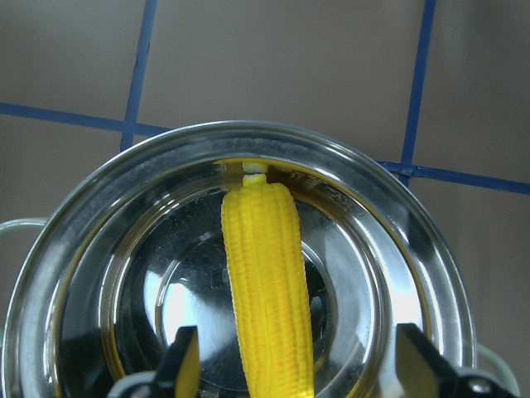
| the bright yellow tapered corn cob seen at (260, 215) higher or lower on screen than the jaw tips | Higher. |
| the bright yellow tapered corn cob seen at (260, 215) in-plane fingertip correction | Left by 1.6 cm and up by 4.1 cm. |
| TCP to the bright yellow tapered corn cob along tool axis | 7.1 cm. |
